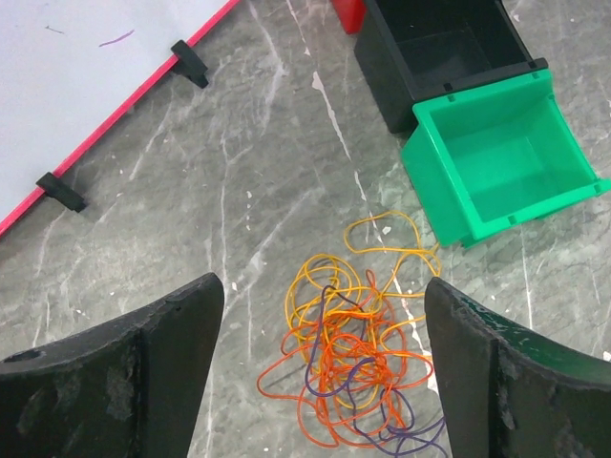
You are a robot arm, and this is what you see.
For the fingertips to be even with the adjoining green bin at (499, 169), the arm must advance 24 cm.
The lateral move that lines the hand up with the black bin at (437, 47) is 11 cm to the right.
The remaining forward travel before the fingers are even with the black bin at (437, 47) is 36 cm.
